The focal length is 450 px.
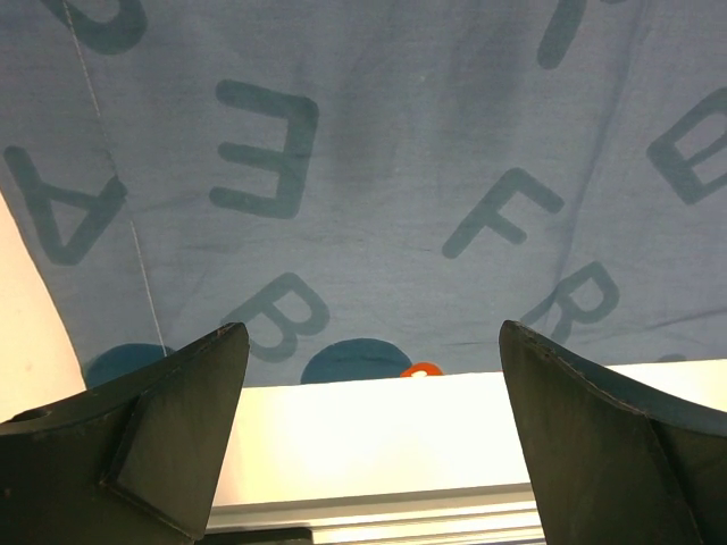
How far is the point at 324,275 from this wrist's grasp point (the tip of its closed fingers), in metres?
0.091

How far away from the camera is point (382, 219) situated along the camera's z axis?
0.718 feet

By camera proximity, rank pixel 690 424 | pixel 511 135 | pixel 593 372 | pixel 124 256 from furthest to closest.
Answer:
pixel 124 256
pixel 511 135
pixel 593 372
pixel 690 424

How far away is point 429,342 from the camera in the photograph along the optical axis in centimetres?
26.6

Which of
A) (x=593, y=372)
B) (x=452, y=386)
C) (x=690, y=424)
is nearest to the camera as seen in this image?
(x=690, y=424)

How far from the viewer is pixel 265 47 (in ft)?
0.569

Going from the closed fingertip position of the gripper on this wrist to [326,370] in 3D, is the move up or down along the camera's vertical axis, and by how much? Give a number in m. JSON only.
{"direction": "down", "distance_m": 0.041}

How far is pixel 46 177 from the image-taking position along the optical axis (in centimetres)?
19.5

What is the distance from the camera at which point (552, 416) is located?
0.104 metres

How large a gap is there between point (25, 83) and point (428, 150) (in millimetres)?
166

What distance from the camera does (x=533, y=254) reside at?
0.779 ft

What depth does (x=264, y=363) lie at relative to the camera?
26.7 cm

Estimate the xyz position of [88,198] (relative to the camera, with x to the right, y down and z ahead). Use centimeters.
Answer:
(-12.9, -3.4, 20.2)

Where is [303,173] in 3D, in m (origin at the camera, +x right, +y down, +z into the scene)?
(-0.030, -0.046, 0.203)

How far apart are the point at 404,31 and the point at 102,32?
115 millimetres

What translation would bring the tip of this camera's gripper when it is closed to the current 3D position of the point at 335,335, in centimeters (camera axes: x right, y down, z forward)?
(-2.0, 1.7, 10.9)

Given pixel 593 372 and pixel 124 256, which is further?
pixel 124 256

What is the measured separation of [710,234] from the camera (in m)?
0.242

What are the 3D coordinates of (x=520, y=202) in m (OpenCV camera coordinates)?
(0.075, -0.035, 0.218)

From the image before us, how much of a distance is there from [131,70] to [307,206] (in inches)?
3.51

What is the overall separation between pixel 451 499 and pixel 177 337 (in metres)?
0.274

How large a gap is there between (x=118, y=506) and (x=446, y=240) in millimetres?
183

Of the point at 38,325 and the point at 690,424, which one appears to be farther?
the point at 38,325

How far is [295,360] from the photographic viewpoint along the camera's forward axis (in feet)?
0.875

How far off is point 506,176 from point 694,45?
0.294 feet

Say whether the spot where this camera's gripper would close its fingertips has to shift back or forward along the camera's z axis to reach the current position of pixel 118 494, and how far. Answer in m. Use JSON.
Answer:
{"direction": "back", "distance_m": 0.074}

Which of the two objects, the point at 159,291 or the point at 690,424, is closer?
the point at 690,424
